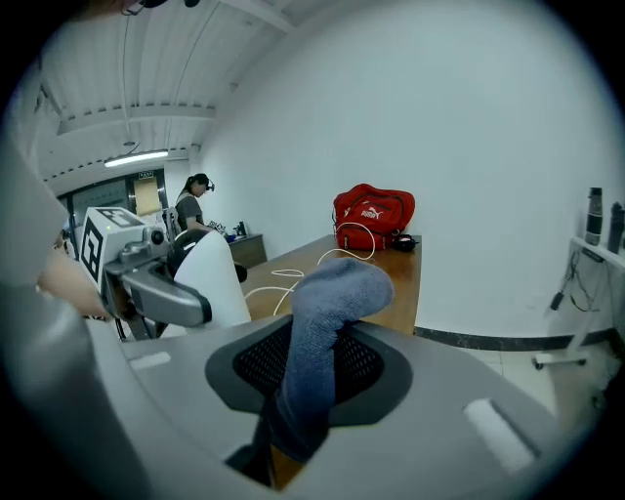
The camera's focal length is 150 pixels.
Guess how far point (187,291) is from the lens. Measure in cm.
The camera sees point (187,291) at a depth of 9.1 cm.
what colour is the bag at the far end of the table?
Red
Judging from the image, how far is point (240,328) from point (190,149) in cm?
Between point (240,328) and point (190,149), the distance is 438.5 cm.
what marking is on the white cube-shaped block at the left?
Black and white square fiducial-style markers
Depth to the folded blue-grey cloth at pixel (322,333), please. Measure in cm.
Looking through the camera, the folded blue-grey cloth at pixel (322,333) is about 8.1 cm away.
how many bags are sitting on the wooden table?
One
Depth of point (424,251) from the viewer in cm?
Relative to the camera, point (424,251) sits at a depth of 69.3 cm.
